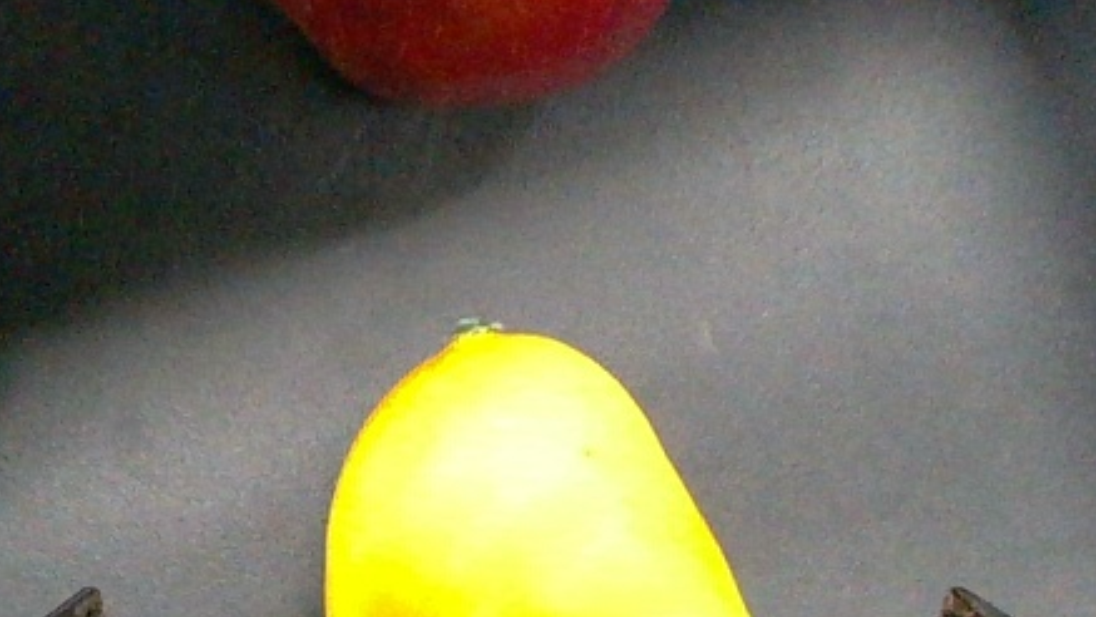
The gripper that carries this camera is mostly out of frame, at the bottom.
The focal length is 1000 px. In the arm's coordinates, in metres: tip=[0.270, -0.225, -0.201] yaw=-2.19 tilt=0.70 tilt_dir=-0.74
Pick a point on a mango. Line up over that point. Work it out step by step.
Mango: pixel (560, 608)
Spot straight below the gripper: (460, 603)
Gap right in the image: about 0.012 m
Gap up in the image: about 0.000 m
Image right, in the arm's axes = (cos(yaw), sin(yaw)) = (cos(-2.19), sin(-2.19)) = (-0.580, -0.814)
Image up, in the arm's axes = (-sin(yaw), cos(yaw)) = (0.814, -0.580)
Move = gap right * image right + gap up * image up = 0.012 * (-0.580, -0.814) + 0.000 * (0.814, -0.580) = (-0.007, -0.010) m
Target = tip + move = (0.270, -0.225) + (-0.007, -0.010) = (0.263, -0.235) m
Distance to move = sqrt((-0.007)^2 + (-0.010)^2) = 0.012 m
Lined up already (within 0.02 m)? 0.012 < 0.02, so yes
